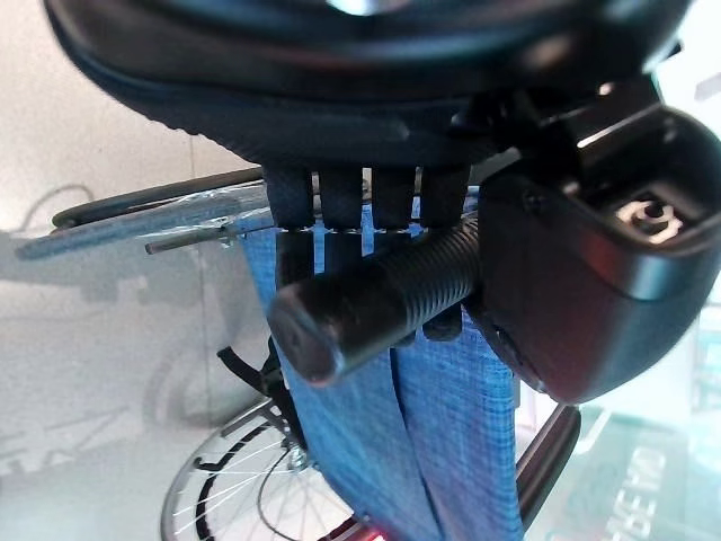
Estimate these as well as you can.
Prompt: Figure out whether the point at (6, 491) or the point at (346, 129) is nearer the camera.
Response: The point at (346, 129)

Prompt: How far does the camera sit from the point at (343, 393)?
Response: Approximately 40.6 centimetres

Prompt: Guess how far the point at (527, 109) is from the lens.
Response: Approximately 5.4 centimetres

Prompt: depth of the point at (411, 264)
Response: Approximately 9.7 centimetres

